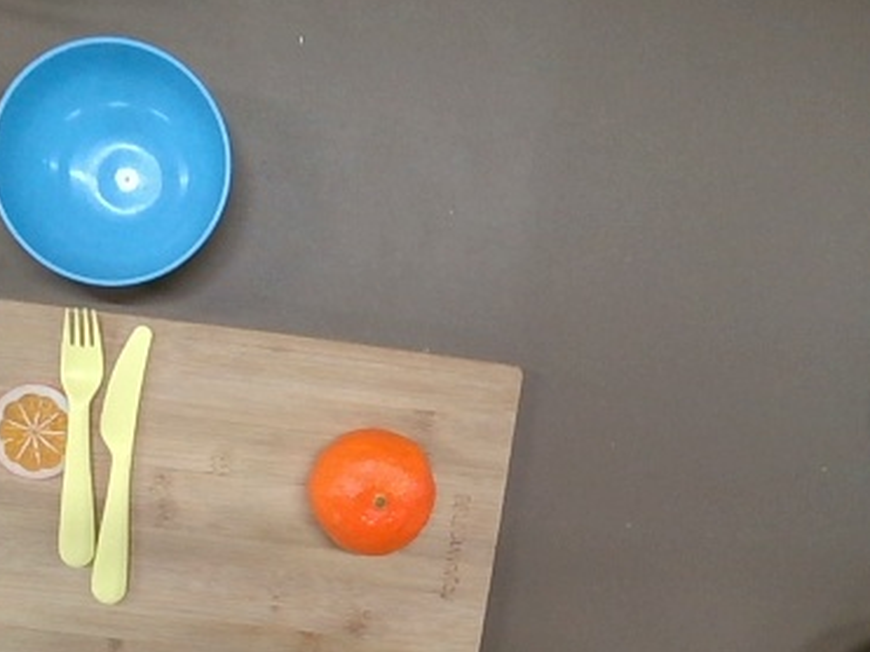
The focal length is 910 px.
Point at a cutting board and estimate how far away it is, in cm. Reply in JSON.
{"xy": [245, 610], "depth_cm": 58.1}
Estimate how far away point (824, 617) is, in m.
0.61
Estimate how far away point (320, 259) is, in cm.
56.8
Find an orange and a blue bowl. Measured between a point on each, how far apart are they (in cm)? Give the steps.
Orange: at (369, 477), depth: about 51.4 cm
Blue bowl: at (109, 148), depth: about 54.4 cm
Difference in the image plane: about 24.9 cm
Depth difference = 54.4 - 51.4 = 3.0 cm
Straight-line distance = sqrt(difference in the image plane^2 + depth difference^2) = sqrt(24.9^2 + 3.0^2) = 25.1 cm
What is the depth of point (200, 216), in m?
0.54
